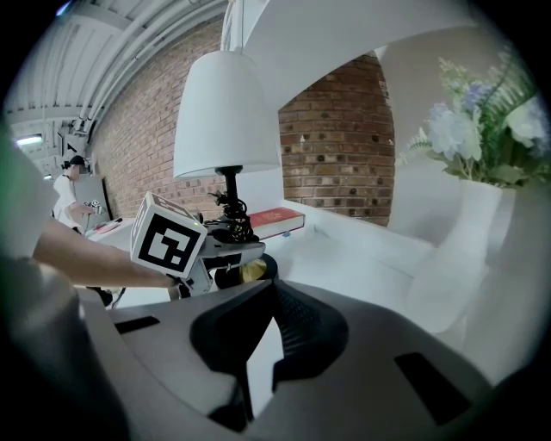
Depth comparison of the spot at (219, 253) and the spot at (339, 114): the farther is the spot at (339, 114).
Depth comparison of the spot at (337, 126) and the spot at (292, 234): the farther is the spot at (337, 126).
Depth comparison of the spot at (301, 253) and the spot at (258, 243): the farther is the spot at (301, 253).
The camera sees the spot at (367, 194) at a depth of 0.630 m.
